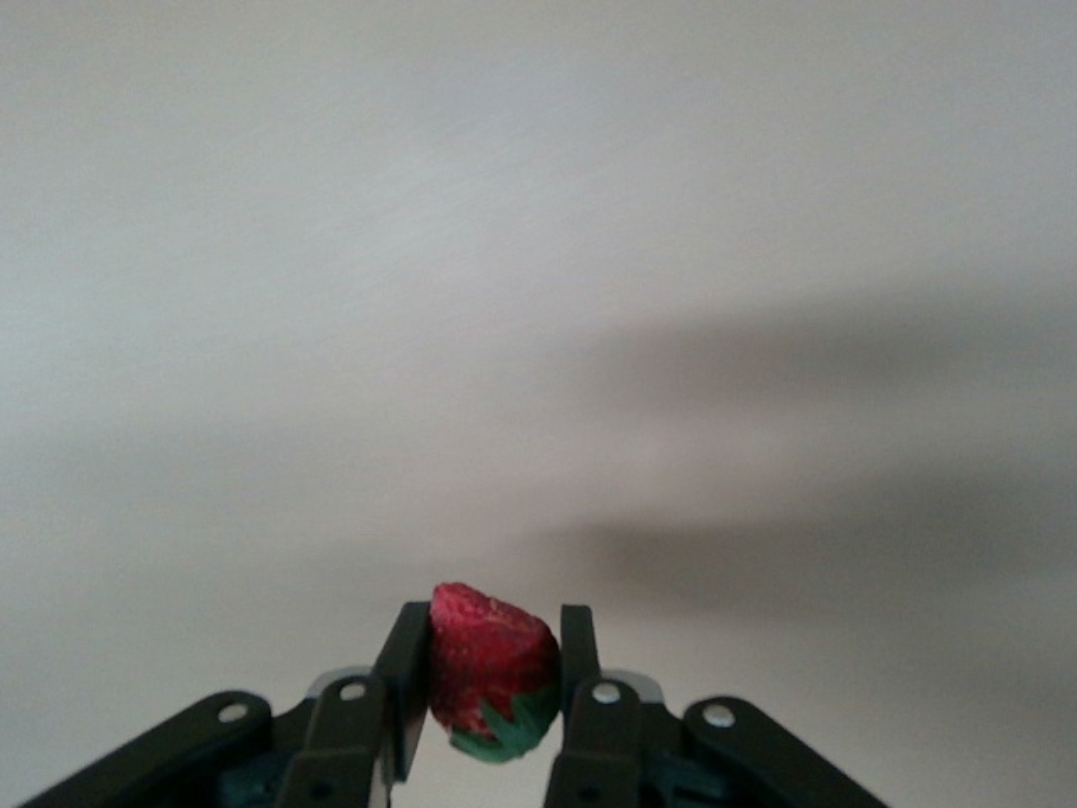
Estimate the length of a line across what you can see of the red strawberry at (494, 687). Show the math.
Physical span ≈ 3.3 cm
Opposite edges: (493, 761), (496, 600)
Span in pixels = sqrt((496 - 493)^2 + (761 - 600)^2) = 161 px
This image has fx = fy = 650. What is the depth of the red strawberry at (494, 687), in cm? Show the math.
Distance = focal length * physical span / span in pixels = 650 * 3.3 / 161 = 13.3 cm
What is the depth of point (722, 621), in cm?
22.6
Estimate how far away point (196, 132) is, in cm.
22.0
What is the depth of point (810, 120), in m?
0.189
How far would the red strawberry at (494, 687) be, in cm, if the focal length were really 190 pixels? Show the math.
Distance = focal length * physical span / span in pixels = 190 * 3.3 / 161 = 3.9 cm
